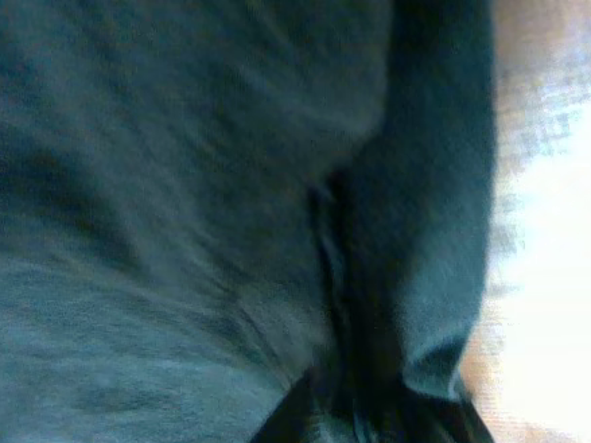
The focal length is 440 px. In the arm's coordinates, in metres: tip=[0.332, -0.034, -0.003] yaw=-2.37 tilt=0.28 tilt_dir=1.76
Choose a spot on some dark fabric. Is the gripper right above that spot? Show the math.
Dark fabric: pixel (207, 162)
Spot straight below the gripper: (348, 401)
Gap right in the picture ~ -0.025 m
Gap up in the picture ~ 0.051 m
Picture right, in the arm's axes = (cos(yaw), sin(yaw)) = (cos(-2.37), sin(-2.37)) = (-0.717, -0.697)
Picture up, in the arm's axes = (-sin(yaw), cos(yaw)) = (0.697, -0.717)
Move = gap right * picture right + gap up * picture up = -0.025 * (-0.717, -0.697) + 0.051 * (0.697, -0.717) = (0.053, -0.019) m
Target = tip + move = (0.332, -0.034) + (0.053, -0.019) = (0.385, -0.053) m
Distance to move = sqrt(0.053**2 + (-0.019)**2) = 0.056 m
Lined up (within 0.02 m)? 0.056 >= 0.02, so no
